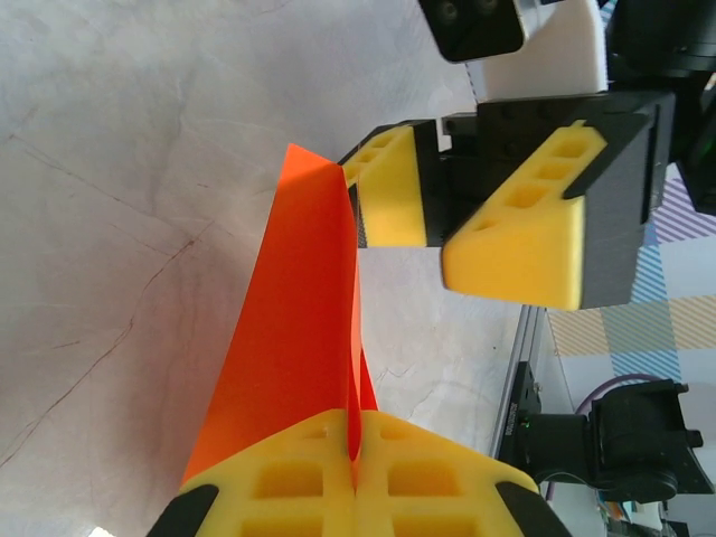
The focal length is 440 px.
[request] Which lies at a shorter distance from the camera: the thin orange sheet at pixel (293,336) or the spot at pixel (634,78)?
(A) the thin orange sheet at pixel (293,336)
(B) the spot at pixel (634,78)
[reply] A
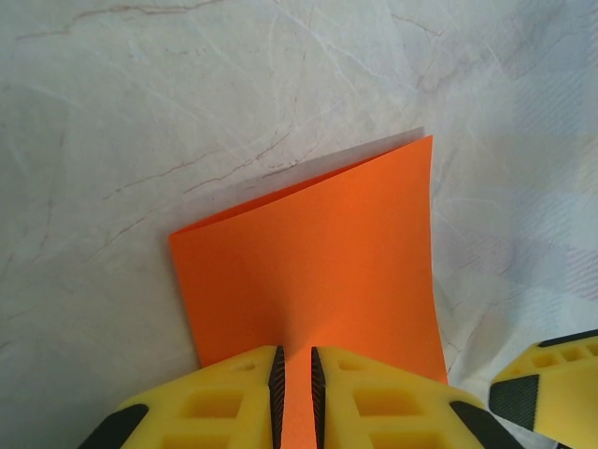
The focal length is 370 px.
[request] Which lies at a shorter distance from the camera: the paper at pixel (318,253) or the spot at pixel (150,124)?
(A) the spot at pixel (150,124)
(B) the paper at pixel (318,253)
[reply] A
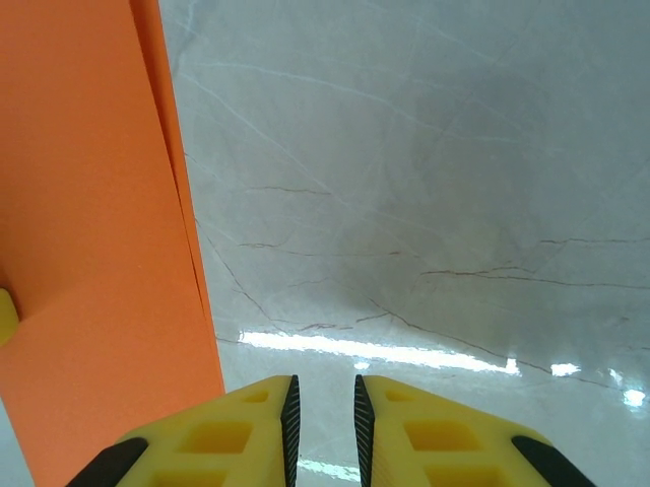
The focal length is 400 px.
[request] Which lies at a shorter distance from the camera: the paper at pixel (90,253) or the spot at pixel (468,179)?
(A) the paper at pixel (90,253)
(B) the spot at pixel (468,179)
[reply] B
